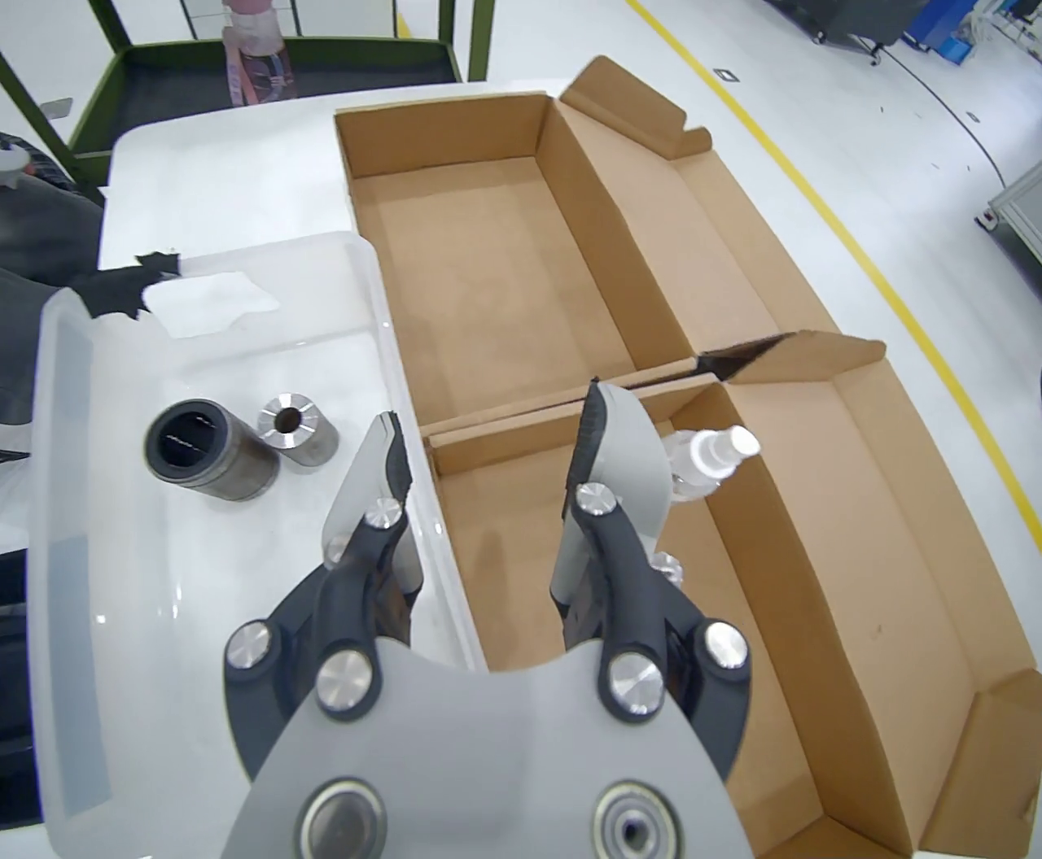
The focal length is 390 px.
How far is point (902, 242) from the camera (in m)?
1.504
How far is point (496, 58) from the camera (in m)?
1.524
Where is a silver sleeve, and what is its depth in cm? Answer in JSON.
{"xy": [297, 427], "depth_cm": 26.5}
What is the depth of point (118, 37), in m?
0.611
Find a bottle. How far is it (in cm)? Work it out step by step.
Position in the image: (708, 464)
Edge pixels: (709, 429), (718, 486)
Apparent size = √((718 − 709)² + (486 − 429)²) = 58 px
Real size ≈ 3.1 cm
Depth = focal length × real size ÷ apparent size = 390 × 3.1 ÷ 58 = 20.8 cm
